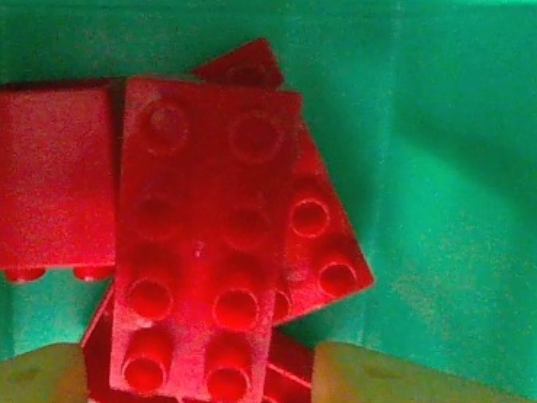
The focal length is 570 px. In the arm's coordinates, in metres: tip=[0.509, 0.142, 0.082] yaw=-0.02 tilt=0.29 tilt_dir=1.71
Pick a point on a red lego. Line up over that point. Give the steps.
Red lego: at (208, 150)
Going straight down, the gripper lands at: (202, 322)
Offset right in the image ≈ 0.001 m
Offset up in the image ≈ 0.034 m
Image right, in the arm's axes = (cos(yaw), sin(yaw)) = (cos(-0.02), sin(-0.02)) = (1.000, -0.020)
Image up, in the arm's axes = (-sin(yaw), cos(yaw)) = (0.020, 1.000)
Move = offset right · image right + offset up · image up = 0.001 · (1.000, -0.020) + 0.034 · (0.020, 1.000) = (0.002, 0.034) m
Goal = tip + move = (0.509, 0.142) + (0.002, 0.034) = (0.511, 0.176) m
Length of the move = √(0.002² + 0.034²) = 0.034 m
Lined up to begin with (within 0.02 m)? 0.034 ≥ 0.02, so no
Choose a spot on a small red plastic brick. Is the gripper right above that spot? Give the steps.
Small red plastic brick: at (37, 140)
Going straight down, the gripper lands at: (202, 322)
Offset right in the image ≈ -0.034 m
Offset up in the image ≈ 0.034 m
Image right, in the arm's axes = (cos(yaw), sin(yaw)) = (cos(-0.02), sin(-0.02)) = (1.000, -0.020)
Image up, in the arm's axes = (-sin(yaw), cos(yaw)) = (0.020, 1.000)
Move = offset right · image right + offset up · image up = -0.034 · (1.000, -0.020) + 0.034 · (0.020, 1.000) = (-0.033, 0.035) m
Goal = tip + move = (0.509, 0.142) + (-0.033, 0.035) = (0.476, 0.177) m
Length of the move = √((-0.033)² + 0.035²) = 0.048 m
Lined up (within 0.02 m)? 0.048 ≥ 0.02, so no
